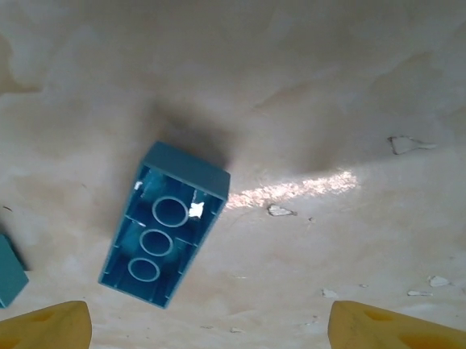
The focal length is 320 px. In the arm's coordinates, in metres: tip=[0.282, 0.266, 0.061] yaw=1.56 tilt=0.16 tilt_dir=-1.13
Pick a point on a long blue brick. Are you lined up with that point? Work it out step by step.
Long blue brick: pixel (164, 226)
Where the gripper would land: (226, 218)
Error right in the picture ≈ -0.022 m
Error up in the picture ≈ 0.008 m (measured parallel to the ground, though from here the point appears below the landing spot)
Picture right, in the arm's axes = (cos(yaw), sin(yaw)) = (cos(1.56), sin(1.56)) = (0.011, 1.000)
Picture up, in the arm's axes = (-sin(yaw), cos(yaw)) = (-1.000, 0.011)
Move = error right × picture right + error up × picture up = -0.022 × (0.011, 1.000) + 0.008 × (-1.000, 0.011) = (-0.008, -0.022) m
New position = tip + move = (0.282, 0.266) + (-0.008, -0.022) = (0.274, 0.244) m
Distance to move = √((-0.008)² + (-0.022)²) = 0.023 m
Lined up (within 0.02 m)? 0.023 ≥ 0.02, so no
